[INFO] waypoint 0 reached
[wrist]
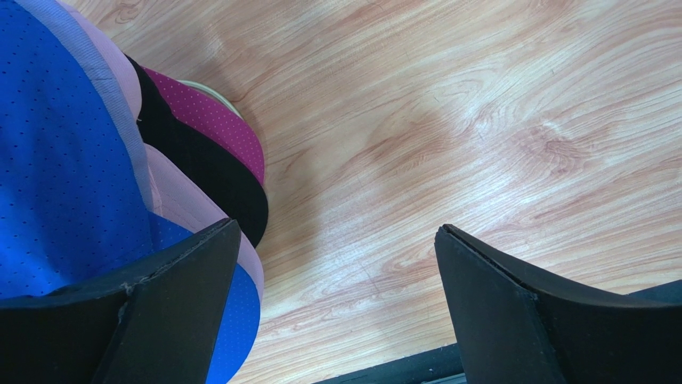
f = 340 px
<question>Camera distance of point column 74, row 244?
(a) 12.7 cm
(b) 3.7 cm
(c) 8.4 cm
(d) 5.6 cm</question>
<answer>a</answer>
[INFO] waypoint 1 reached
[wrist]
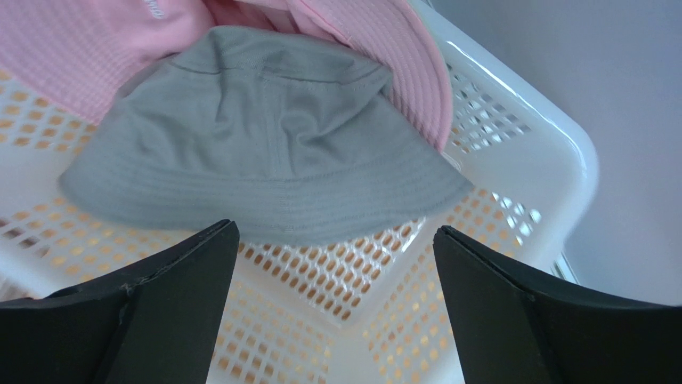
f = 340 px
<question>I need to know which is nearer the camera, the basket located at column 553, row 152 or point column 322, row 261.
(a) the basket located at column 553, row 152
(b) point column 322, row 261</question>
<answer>a</answer>
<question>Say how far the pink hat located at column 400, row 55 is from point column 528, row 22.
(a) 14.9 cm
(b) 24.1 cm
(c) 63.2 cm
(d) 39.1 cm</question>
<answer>a</answer>
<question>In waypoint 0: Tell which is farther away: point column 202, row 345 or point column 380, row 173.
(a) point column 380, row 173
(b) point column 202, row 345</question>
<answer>a</answer>
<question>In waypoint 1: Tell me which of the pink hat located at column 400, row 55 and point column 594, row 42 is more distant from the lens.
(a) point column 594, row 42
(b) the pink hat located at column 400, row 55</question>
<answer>a</answer>
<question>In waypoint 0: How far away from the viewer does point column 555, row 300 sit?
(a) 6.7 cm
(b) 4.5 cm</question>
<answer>a</answer>
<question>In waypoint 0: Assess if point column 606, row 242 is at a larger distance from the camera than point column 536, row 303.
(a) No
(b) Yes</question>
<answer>b</answer>
